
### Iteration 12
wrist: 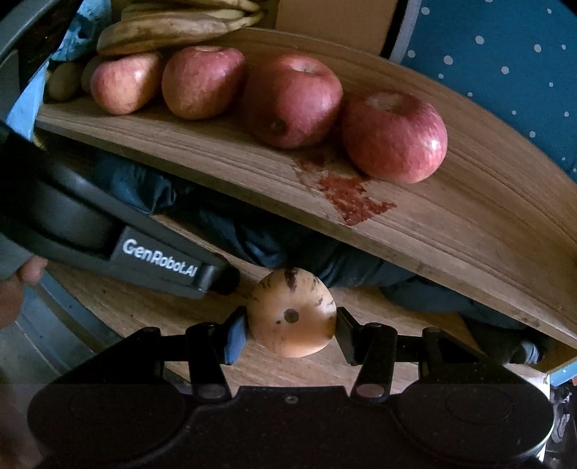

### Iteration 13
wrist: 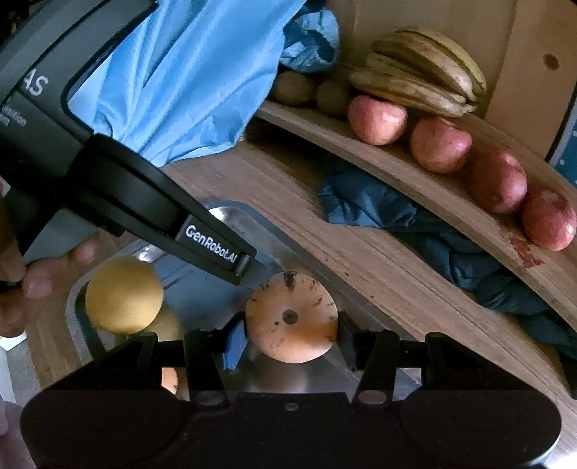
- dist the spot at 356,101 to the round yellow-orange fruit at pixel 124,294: 10.9 in
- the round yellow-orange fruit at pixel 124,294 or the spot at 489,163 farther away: The spot at 489,163
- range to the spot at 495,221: 8.5 in
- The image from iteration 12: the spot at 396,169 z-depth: 5.6 in
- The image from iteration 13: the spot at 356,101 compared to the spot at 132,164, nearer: The spot at 132,164
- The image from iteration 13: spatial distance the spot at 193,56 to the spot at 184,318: 11.7 in
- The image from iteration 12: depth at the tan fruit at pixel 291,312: 4.9 in
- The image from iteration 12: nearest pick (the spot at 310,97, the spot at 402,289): The spot at 310,97
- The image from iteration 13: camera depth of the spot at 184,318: 7.9 in
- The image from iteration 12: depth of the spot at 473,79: 5.3 in
